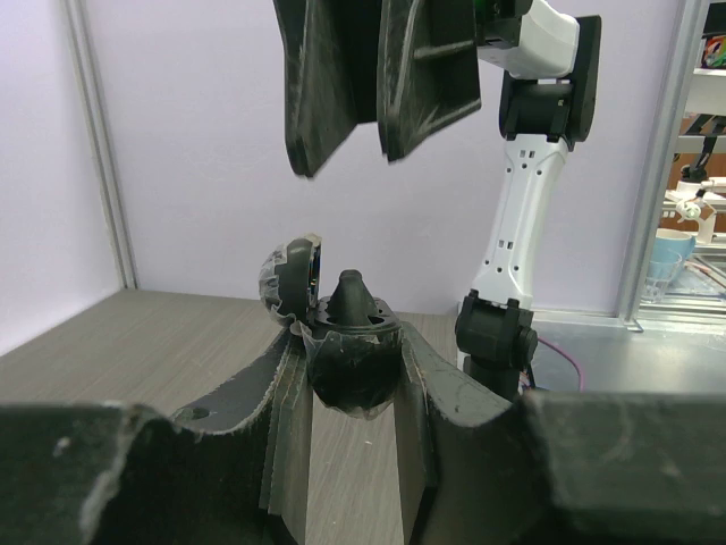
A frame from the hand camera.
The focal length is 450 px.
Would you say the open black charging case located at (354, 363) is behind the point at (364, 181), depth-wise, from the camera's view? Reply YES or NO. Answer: NO.
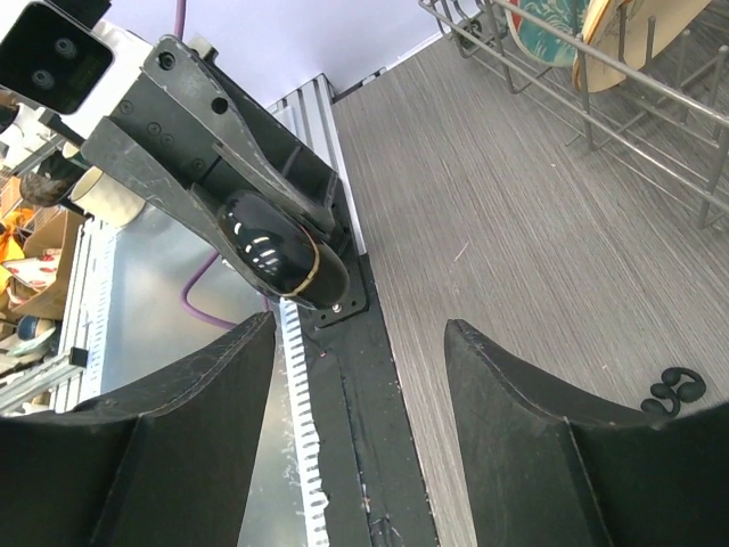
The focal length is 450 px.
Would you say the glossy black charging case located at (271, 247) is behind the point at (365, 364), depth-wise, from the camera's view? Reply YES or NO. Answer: NO.
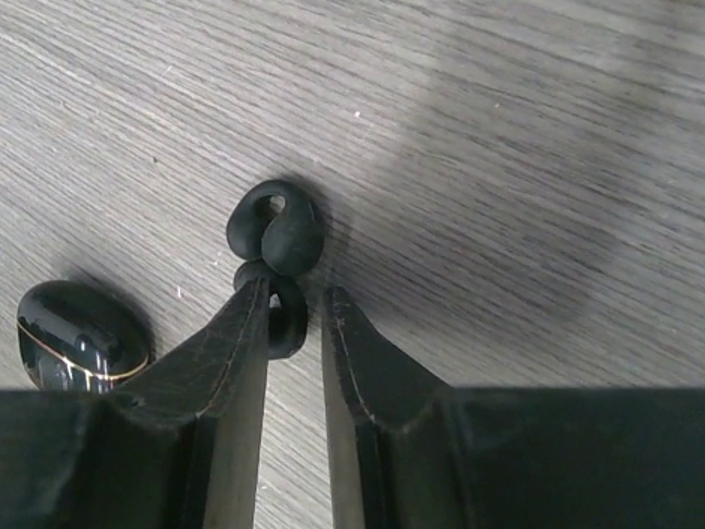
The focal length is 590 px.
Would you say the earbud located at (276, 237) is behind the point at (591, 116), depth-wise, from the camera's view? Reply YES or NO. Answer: YES.
